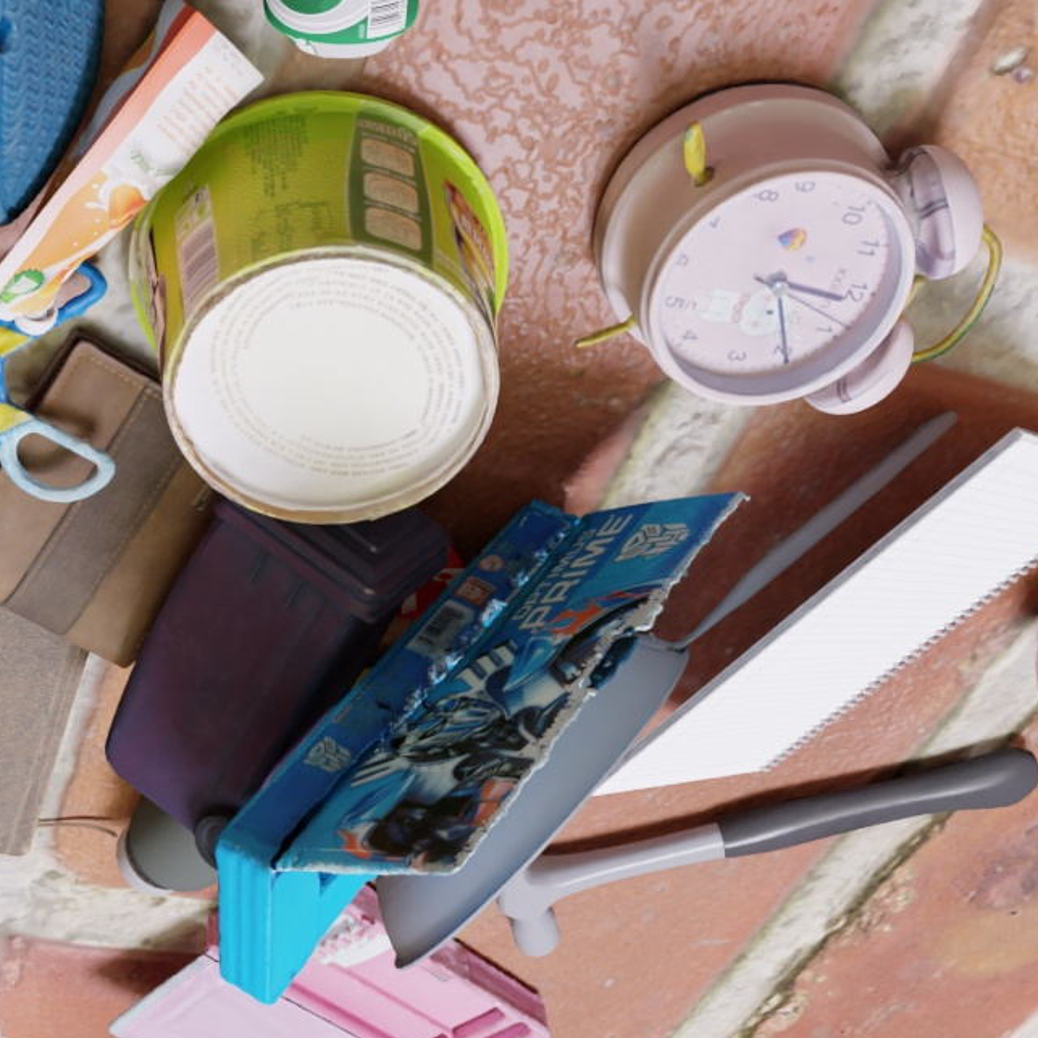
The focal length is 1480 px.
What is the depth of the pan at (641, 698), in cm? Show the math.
Edges: (392, 933), (945, 413)
Actual size ≈ 35.0 cm
Apparent size = √((945 − 392)² + (933 − 413)²) = 759 px
Depth = focal length × actual size / apparent size = 1480 × 35.0 / 759 = 68.2 cm
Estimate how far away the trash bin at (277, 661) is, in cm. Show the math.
Edges: (419, 510), (183, 827)
Actual size ≈ 17.0 cm
Apparent size = √((419 − 183)² + (827 − 510)²) = 395 px
Depth = focal length × actual size / apparent size = 1480 × 17.0 / 395 = 63.7 cm
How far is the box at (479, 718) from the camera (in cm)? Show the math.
Edges: (717, 493), (257, 1000)
Actual size ≈ 27.4 cm
Apparent size = √((717 − 257)² + (1000 − 493)²) = 685 px
Depth = focal length × actual size / apparent size = 1480 × 27.4 / 685 = 59.2 cm
